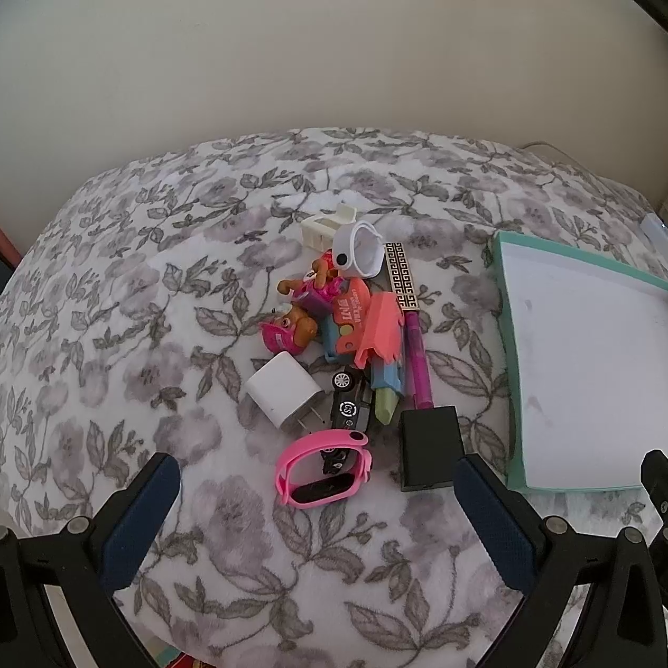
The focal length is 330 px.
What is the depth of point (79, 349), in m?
0.32
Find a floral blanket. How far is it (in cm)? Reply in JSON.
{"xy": [120, 344], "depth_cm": 30.4}
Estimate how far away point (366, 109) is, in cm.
42.7
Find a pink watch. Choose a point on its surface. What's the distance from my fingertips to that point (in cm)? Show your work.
Where the fingertips would meet: at (314, 447), depth ≈ 13.1 cm
Pink watch: at (343, 485), depth ≈ 20.4 cm
Forward = object depth - fingertip depth = 20.4 - 13.1 = 7.3 cm
Right of the fingertips ≈ 1.9 cm
Down from the fingertips ≈ 4.6 cm
Total distance = √(forward² + right² + down²) = √(7.3² + 1.9² + 4.6²) = 8.8 cm
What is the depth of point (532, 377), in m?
0.22
